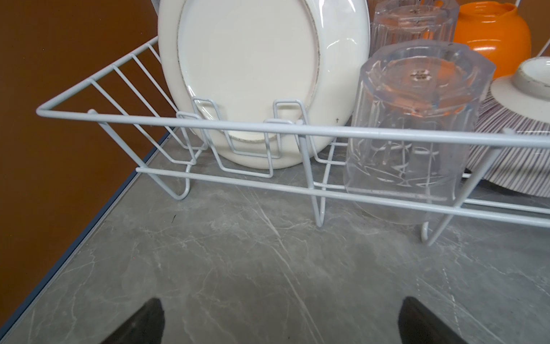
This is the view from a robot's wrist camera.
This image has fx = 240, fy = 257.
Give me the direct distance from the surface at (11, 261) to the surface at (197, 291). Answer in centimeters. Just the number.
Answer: 20.3
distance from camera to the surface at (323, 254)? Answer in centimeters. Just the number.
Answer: 19.1
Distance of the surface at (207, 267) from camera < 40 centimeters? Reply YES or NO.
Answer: YES
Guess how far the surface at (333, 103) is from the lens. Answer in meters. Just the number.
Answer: 0.209
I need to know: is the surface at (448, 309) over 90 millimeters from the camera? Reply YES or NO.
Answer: YES
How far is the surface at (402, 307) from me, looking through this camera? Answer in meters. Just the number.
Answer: 0.094
